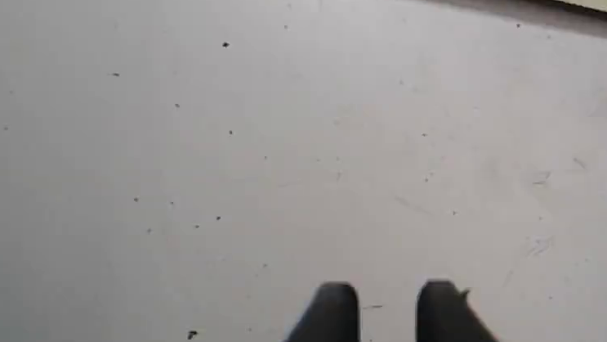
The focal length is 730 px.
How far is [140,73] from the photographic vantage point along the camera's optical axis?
238 mm

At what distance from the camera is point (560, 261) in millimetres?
249

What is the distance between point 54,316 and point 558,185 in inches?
6.62

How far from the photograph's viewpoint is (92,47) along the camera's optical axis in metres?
0.237

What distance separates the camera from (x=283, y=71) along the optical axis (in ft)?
0.801

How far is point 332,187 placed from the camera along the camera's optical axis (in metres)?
0.242

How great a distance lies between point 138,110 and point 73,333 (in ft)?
0.228

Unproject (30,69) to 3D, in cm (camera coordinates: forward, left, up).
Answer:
(23.4, 8.2, 3.1)

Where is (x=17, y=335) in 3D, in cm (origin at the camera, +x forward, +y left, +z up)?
(22.5, 8.2, -4.8)

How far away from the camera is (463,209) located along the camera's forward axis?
0.247 metres

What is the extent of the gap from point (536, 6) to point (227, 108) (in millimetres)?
117

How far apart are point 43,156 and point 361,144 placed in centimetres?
9.8

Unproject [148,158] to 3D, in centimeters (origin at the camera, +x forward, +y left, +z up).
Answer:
(23.6, 4.8, 0.4)

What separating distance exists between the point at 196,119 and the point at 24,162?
0.051 meters

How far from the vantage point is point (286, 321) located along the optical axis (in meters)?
0.235

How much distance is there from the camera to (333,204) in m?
0.241

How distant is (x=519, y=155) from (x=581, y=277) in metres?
0.048

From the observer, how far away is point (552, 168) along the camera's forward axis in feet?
0.827
